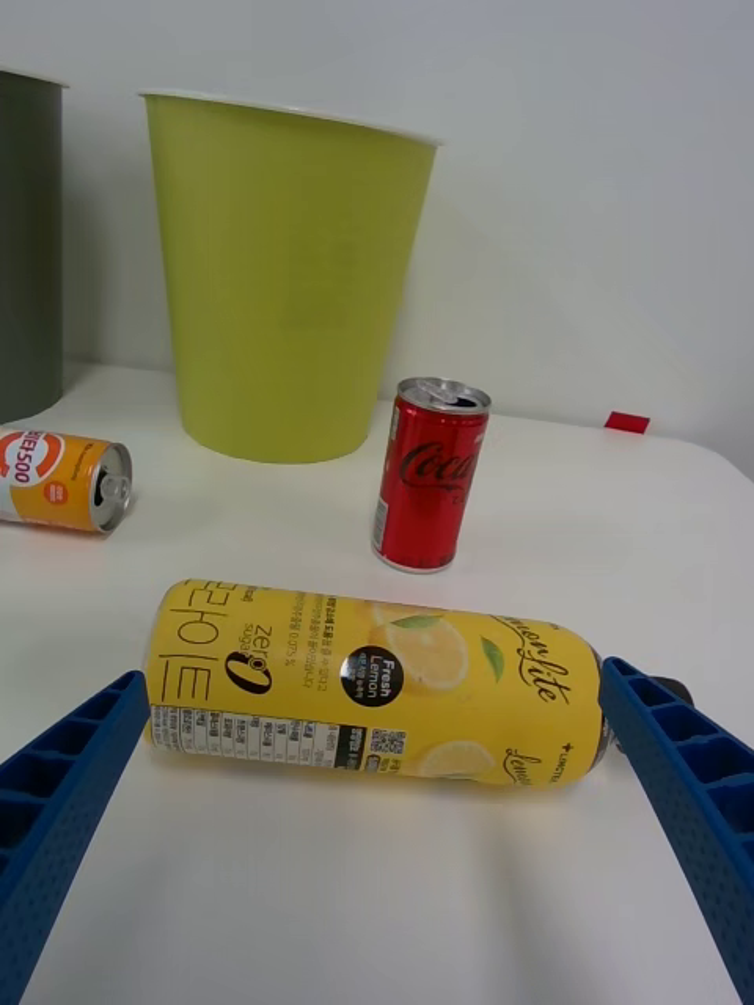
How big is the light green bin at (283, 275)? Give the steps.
Real size ≈ 22.7 cm
Opposite edges: (232, 456), (292, 114)
Size in the image = √((292 − 232)² + (456 − 114)²) = 347 px
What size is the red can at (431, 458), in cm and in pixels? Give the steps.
Real size ≈ 11.1 cm
Opposite edges: (409, 569), (447, 380)
Size in the image = √((447 − 409)² + (569 − 380)²) = 193 px
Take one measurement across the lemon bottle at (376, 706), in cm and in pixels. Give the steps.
Real size ≈ 6.0 cm
Opposite edges: (369, 771), (389, 604)
Size in the image = √((389 − 369)² + (771 − 604)²) = 168 px
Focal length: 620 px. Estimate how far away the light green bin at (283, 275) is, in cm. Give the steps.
Distance from the camera = focal length × real size / size in the image = 620 × 22.7 / 347 = 40.6 cm
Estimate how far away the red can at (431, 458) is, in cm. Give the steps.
Distance from the camera = focal length × real size / size in the image = 620 × 11.1 / 193 = 35.7 cm
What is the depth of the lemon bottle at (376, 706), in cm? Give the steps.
Distance from the camera = focal length × real size / size in the image = 620 × 6.0 / 168 = 22.1 cm
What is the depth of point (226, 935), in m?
0.185
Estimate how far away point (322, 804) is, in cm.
22.7
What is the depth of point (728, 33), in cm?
48.0
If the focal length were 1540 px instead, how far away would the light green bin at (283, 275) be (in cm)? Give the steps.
Distance from the camera = focal length × real size / size in the image = 1540 × 22.7 / 347 = 100.7 cm
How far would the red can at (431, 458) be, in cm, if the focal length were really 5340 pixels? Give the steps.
Distance from the camera = focal length × real size / size in the image = 5340 × 11.1 / 193 = 307.1 cm
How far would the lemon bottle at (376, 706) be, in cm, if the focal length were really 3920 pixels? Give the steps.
Distance from the camera = focal length × real size / size in the image = 3920 × 6.0 / 168 = 140.0 cm
